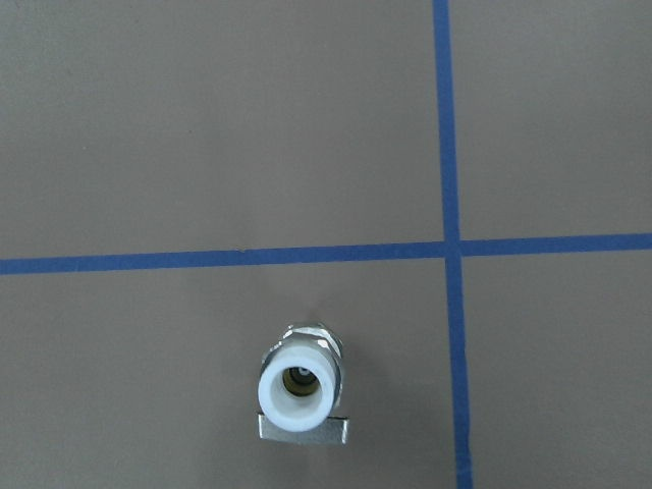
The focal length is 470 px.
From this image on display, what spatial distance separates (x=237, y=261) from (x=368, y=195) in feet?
0.304

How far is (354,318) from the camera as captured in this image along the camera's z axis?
0.298 meters

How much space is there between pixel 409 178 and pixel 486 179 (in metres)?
0.048

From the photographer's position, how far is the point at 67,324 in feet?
1.006

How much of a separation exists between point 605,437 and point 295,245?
0.226 m

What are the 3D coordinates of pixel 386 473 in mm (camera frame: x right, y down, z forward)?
(38, 142, 296)

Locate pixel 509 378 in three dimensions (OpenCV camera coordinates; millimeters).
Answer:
(114, 82, 293)

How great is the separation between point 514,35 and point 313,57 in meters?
0.126

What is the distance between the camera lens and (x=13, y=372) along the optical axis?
0.308 m

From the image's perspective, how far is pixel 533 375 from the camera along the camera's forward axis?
0.960 feet

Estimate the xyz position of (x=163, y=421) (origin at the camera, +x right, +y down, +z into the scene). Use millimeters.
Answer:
(-104, 112, 303)

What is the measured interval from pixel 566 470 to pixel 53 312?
340mm

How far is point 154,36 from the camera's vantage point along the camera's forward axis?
304 millimetres

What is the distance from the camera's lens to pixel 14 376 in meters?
0.308

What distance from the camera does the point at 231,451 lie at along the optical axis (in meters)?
0.301

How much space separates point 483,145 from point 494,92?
0.034 metres

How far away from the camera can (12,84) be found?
1.014ft

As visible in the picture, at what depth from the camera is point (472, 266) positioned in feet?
0.966
